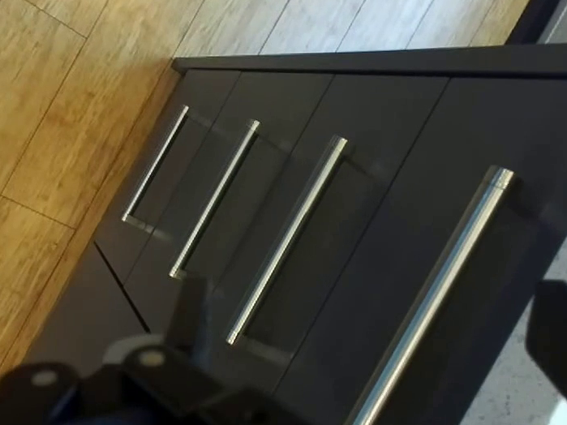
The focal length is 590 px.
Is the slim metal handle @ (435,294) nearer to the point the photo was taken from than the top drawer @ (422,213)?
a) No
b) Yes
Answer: b) Yes
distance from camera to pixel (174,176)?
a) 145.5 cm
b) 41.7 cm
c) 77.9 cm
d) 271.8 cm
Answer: c) 77.9 cm
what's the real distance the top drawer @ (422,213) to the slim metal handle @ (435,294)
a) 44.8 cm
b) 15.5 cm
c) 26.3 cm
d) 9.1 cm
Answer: d) 9.1 cm
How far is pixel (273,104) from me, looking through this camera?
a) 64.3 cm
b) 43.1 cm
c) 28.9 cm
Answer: a) 64.3 cm
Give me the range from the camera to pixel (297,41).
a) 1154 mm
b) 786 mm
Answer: a) 1154 mm
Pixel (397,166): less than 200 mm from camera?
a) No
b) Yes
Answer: a) No
